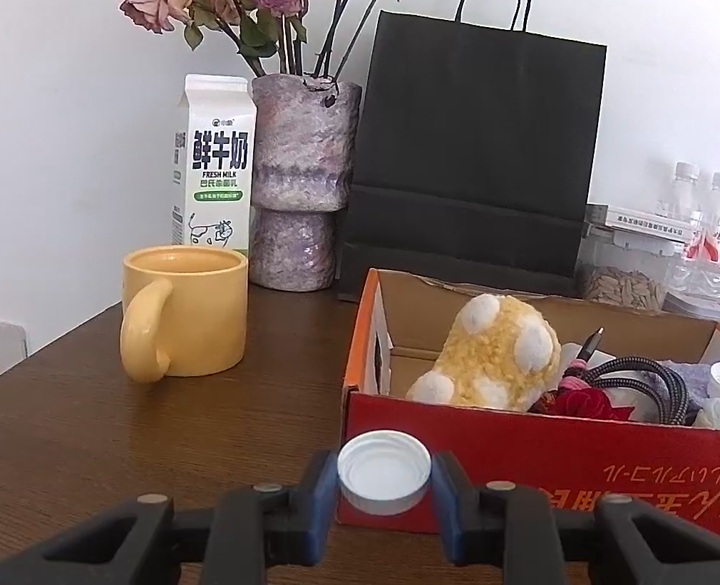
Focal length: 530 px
<question>Do you have the yellow mug in sight? Return a boolean.</question>
<answer>true</answer>
<question>Estimate depth: the spot at pixel (584,227). (Unit: centimetres)</question>
<answer>approx. 55.1 centimeters</answer>
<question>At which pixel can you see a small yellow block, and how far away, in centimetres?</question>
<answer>no small yellow block in view</answer>
<question>Could you estimate how far the spot at pixel (112,272) is from the camera (centimetres)?</question>
<answer>approx. 75.1 centimeters</answer>
